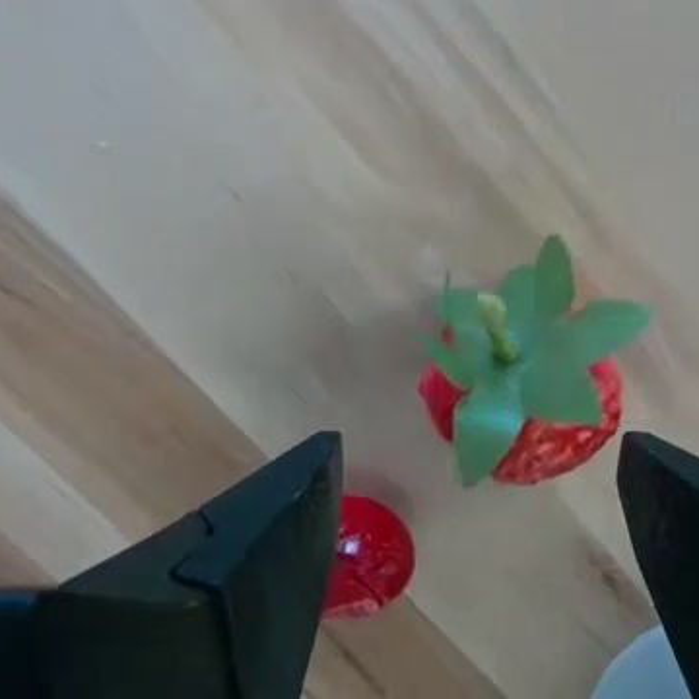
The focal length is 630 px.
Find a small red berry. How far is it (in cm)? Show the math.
Location: (364, 550)
Opposite edges: (363, 616), (383, 506)
Apparent size = sqrt((383 - 363)^2 + (616 - 506)^2) = 112 px
Physical size ≈ 2.2 cm
Depth = focal length * physical size / apparent size = 630 * 2.2 / 112 = 12.4 cm
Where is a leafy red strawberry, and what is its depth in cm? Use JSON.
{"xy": [523, 389], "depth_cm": 9.1}
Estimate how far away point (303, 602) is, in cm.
8.4
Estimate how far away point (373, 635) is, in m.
0.150
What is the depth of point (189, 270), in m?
0.121
